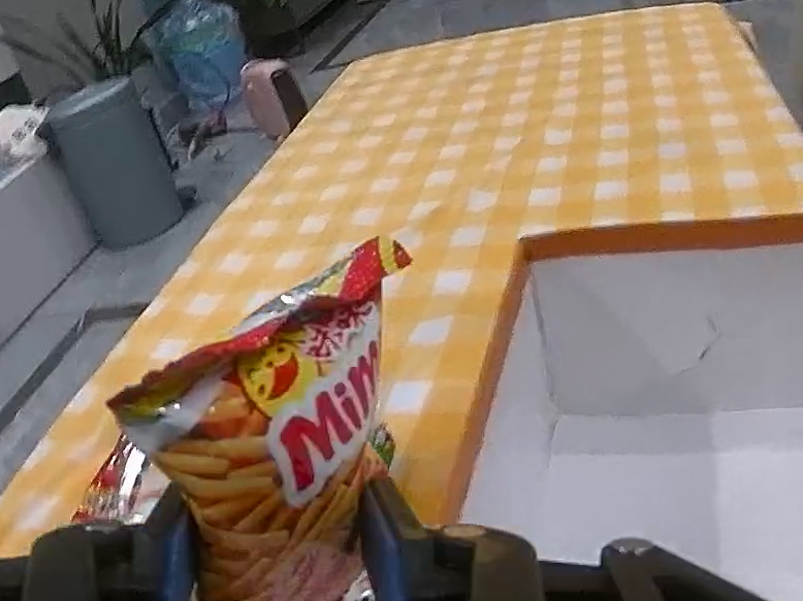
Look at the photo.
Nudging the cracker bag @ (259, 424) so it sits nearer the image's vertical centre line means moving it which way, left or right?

right

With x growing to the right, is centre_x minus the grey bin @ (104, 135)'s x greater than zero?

yes

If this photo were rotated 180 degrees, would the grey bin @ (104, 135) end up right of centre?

yes

